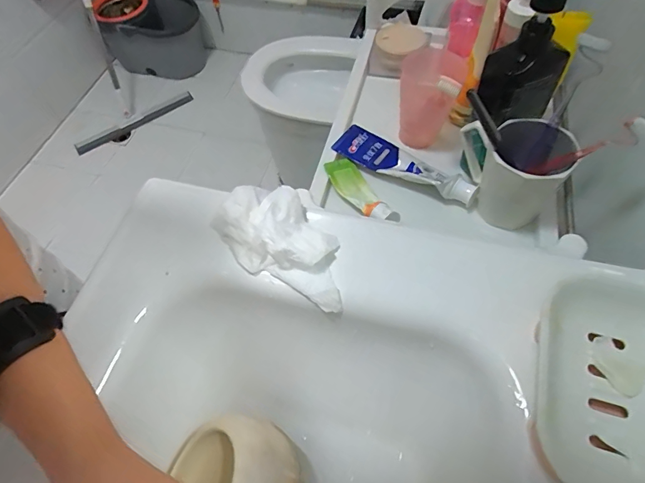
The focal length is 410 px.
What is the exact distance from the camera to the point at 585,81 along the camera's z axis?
1.295 ft

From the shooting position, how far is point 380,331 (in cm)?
35.1

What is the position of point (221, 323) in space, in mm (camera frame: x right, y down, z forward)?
(-95, 78, 388)

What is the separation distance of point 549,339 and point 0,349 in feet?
1.198

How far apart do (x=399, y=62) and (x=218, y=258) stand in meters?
0.427

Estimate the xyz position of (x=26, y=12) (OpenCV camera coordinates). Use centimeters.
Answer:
(-102.9, -79.7, 142.7)

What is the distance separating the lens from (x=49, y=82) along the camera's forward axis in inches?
59.79

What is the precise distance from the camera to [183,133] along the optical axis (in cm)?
170.6

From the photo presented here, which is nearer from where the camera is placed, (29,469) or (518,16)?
(29,469)

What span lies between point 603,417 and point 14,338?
0.372 meters

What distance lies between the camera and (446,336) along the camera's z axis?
333mm

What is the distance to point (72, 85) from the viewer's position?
152.7cm

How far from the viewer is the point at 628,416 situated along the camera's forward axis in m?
0.262

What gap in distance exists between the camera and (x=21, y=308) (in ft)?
0.857

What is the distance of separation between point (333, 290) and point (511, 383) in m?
0.150

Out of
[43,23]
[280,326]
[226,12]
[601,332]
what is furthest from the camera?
[226,12]

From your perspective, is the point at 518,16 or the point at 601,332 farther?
the point at 518,16

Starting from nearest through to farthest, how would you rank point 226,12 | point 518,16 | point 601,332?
point 601,332 < point 518,16 < point 226,12

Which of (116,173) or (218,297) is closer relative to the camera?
(218,297)

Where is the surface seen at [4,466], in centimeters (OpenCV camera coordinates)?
(-22.2, 15.7, 28.6)

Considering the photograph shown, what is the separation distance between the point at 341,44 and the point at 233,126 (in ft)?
2.198

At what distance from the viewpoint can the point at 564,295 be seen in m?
0.303

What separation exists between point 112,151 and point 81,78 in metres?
0.275
